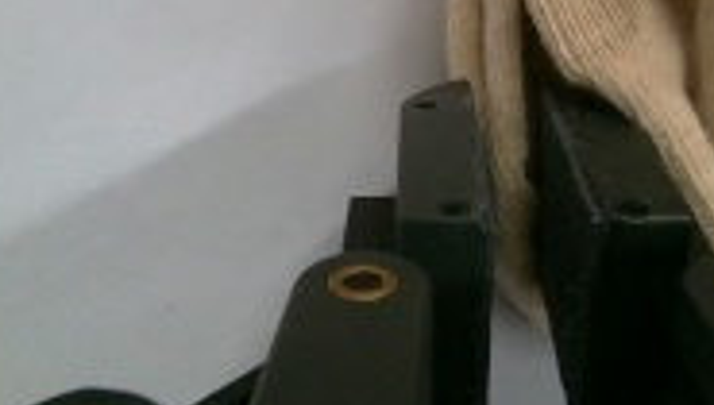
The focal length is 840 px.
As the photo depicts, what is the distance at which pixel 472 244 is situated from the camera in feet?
0.251

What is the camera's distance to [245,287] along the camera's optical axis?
4.13 inches

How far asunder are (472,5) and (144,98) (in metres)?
0.046

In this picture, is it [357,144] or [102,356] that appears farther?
[357,144]

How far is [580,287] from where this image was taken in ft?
0.258

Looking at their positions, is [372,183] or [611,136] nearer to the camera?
[611,136]

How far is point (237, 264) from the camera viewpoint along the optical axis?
10.6 cm

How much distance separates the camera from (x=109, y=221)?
0.101 meters

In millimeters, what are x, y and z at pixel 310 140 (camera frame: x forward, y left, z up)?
(116, 6, 9)

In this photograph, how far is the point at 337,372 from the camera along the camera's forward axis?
63mm

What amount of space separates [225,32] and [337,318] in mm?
60

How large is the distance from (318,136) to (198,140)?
1.7 centimetres

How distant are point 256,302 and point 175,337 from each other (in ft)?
0.035

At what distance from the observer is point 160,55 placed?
111 millimetres

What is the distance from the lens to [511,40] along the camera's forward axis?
0.099 meters

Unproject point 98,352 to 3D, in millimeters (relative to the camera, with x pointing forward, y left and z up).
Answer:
(96, 28, -16)

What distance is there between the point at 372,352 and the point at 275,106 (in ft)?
0.190

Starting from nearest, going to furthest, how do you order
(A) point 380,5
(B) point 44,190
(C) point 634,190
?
(C) point 634,190 → (B) point 44,190 → (A) point 380,5

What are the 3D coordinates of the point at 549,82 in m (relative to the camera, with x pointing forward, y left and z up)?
(0.096, -0.023, 0.014)

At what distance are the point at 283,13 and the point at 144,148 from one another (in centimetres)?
3.0

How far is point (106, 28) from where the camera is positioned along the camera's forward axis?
109mm

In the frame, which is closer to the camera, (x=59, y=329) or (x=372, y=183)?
(x=59, y=329)

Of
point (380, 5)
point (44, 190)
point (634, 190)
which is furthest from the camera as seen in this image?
point (380, 5)
